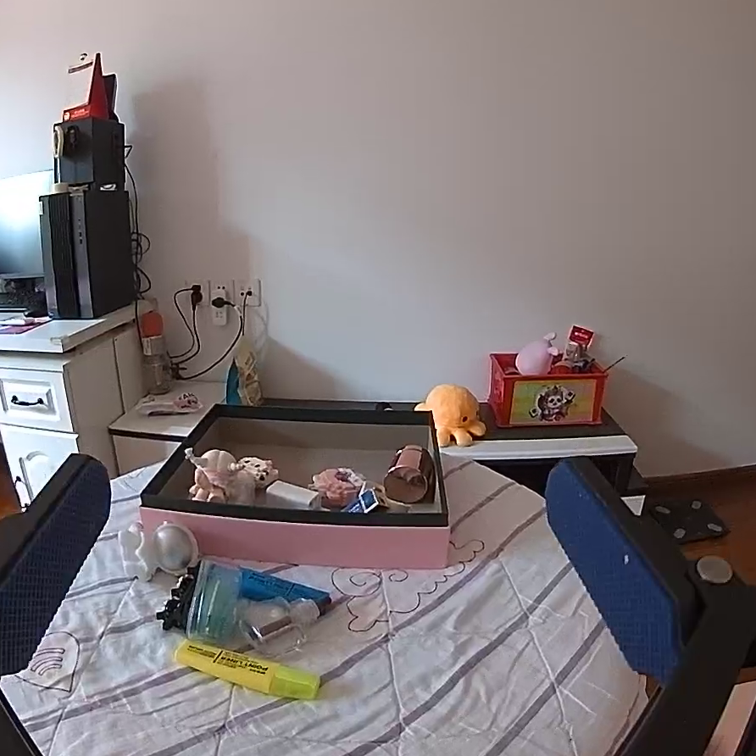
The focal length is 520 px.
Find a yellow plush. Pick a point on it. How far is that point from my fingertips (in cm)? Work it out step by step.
Where the fingertips would meet: at (328, 457), depth ≈ 12.9 cm
Yellow plush: at (453, 407), depth ≈ 134.4 cm
Forward = object depth − fingertip depth = 134.4 − 12.9 = 121.5 cm
Right of the fingertips ≈ 34.3 cm
Down from the fingertips ≈ 21.4 cm
Distance = √(forward² + right² + down²) = √(121.5² + 34.3² + 21.4²) = 128.0 cm
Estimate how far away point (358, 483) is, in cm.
52.3
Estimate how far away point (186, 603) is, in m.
0.361
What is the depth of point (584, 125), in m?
1.436
